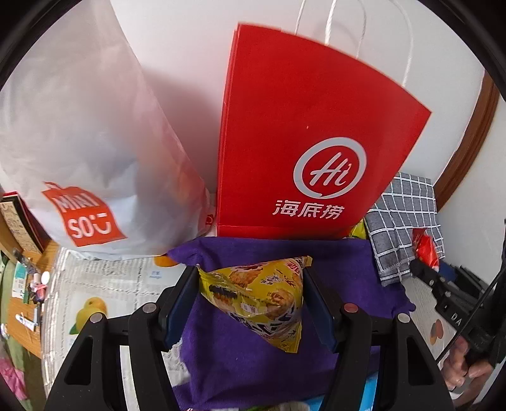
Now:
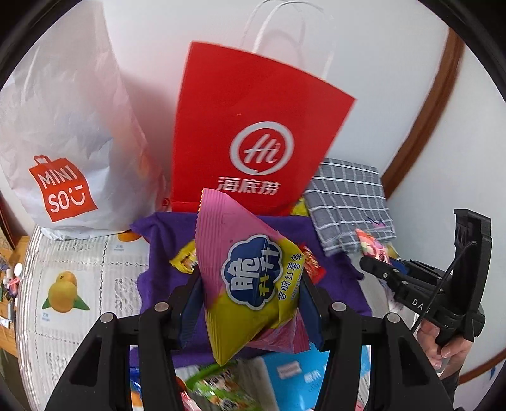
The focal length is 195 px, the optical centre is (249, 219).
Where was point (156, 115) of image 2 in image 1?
[195, 119]
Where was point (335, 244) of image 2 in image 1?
[392, 273]
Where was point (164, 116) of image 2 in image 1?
[206, 121]
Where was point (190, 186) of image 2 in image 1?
[241, 208]
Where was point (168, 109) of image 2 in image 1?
[211, 113]
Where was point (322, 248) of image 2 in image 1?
[379, 278]
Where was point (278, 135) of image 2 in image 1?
[351, 154]
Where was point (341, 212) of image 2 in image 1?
[399, 234]
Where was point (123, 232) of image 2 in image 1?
[161, 256]
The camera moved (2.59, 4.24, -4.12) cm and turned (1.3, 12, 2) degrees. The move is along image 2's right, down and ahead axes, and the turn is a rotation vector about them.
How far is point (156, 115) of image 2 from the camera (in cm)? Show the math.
Same point in image 1: (195, 119)
Lens distortion: too large to triangulate
Depth ≈ 27.2 cm
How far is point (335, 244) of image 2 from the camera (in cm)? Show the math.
Same point in image 1: (392, 273)
Lens distortion: too large to triangulate
Depth ≈ 32.8 cm
